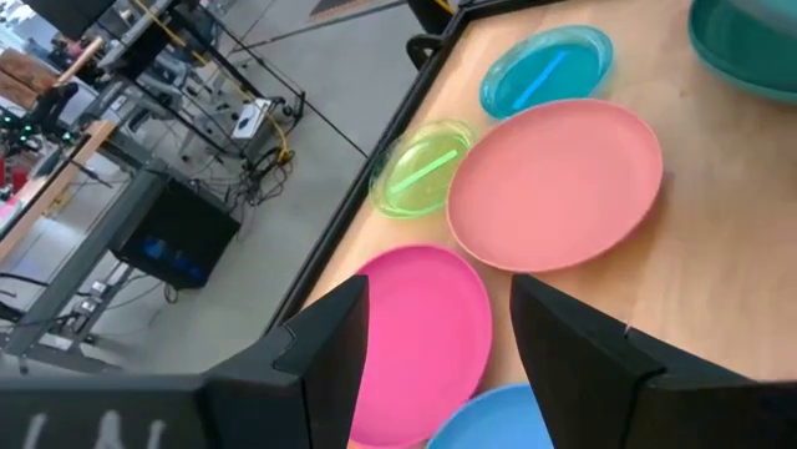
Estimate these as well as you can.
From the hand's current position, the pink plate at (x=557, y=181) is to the right.
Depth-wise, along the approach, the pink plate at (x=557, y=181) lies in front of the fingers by 0.296 metres.
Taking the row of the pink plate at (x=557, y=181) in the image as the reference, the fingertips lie below it.
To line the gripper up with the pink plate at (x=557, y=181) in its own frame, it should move 0.143 metres to the right and 0.037 metres down.
